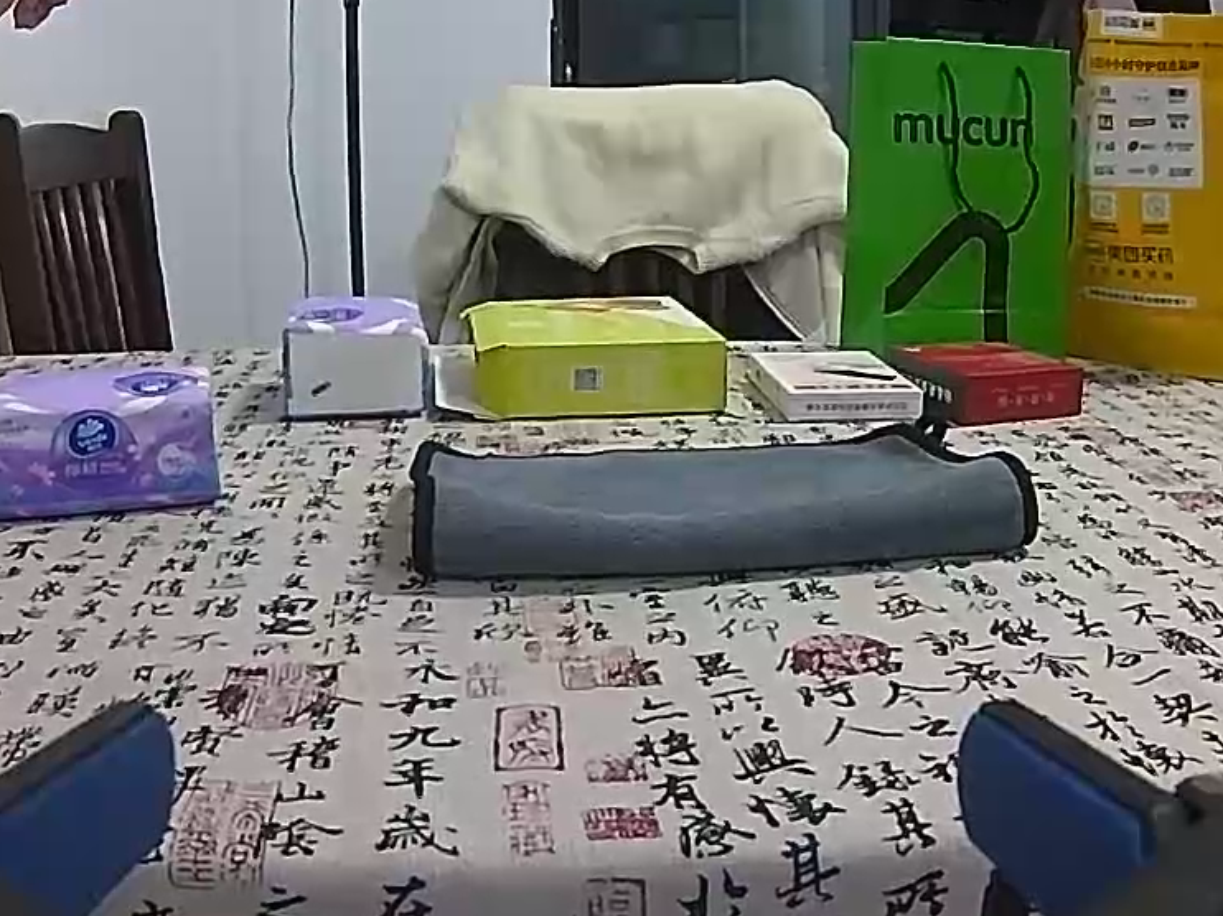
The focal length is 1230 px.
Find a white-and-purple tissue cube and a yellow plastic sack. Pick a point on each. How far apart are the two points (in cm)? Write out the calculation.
White-and-purple tissue cube: pixel (351, 359), depth ≈ 84.4 cm
Yellow plastic sack: pixel (1176, 195), depth ≈ 94.7 cm
Offset in the image plane ≈ 68.2 cm
Depth offset = 94.7 - 84.4 = 10.3 cm
Total distance = √(offset in the image plane² + depth offset²) = √(68.2² + 10.3²) = 69.0 cm
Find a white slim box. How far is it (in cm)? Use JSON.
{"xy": [834, 384], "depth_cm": 85.0}
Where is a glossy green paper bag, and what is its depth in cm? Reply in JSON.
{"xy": [958, 219], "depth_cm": 96.8}
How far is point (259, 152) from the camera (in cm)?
214.4
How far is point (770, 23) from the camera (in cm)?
249.2
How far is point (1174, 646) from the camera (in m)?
0.459
